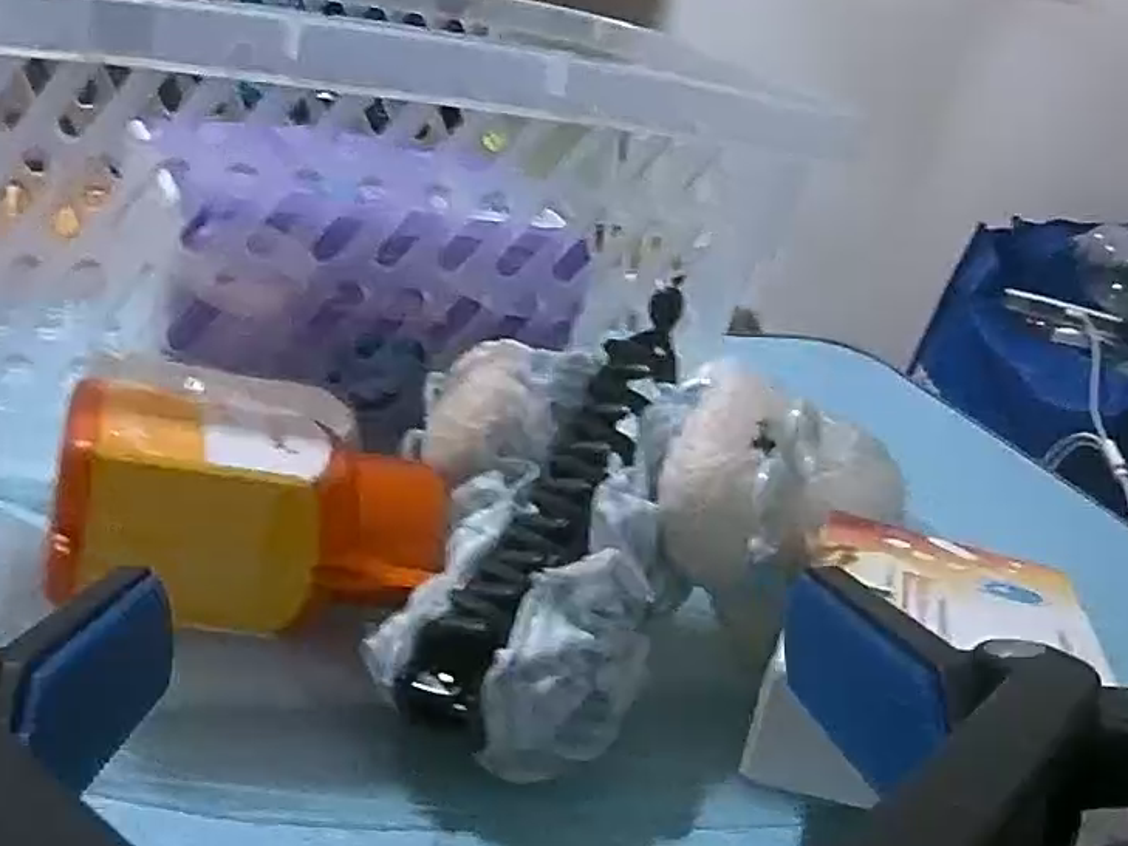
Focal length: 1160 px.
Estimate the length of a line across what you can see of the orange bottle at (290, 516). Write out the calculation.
Actual span ≈ 7.7 cm
Opposite edges: (56, 479), (441, 541)
Span in the image = √((441 − 56)² + (541 − 479)²) = 390 px
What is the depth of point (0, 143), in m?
0.24
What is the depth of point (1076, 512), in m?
0.41
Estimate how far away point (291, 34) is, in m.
0.24
